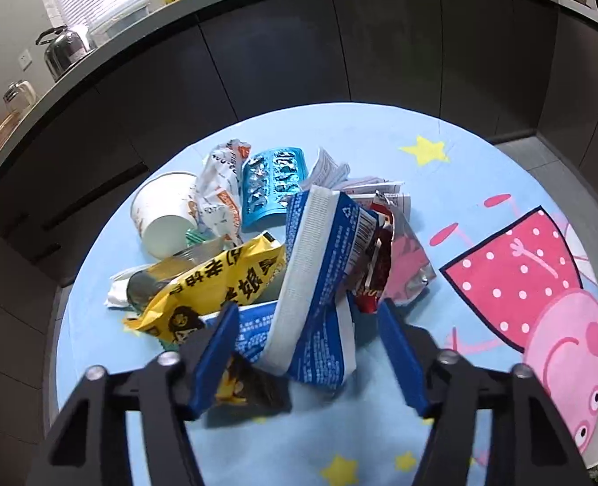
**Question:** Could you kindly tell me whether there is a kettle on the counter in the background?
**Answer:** Yes, there is a kettle on the counter in the background.

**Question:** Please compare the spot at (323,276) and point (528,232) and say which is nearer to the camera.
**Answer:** the spot at (323,276)

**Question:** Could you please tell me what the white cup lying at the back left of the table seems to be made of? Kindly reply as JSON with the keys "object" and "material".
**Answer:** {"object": "white cup", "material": "paper"}

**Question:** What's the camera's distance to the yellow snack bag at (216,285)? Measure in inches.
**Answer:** 5.9 inches

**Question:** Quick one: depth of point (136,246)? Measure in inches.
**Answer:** 10.7 inches

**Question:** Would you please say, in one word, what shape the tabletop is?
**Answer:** Round

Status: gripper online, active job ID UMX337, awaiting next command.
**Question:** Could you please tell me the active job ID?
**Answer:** The job ID is UMX337.

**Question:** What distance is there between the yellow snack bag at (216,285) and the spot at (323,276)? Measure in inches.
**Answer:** 2.6 inches

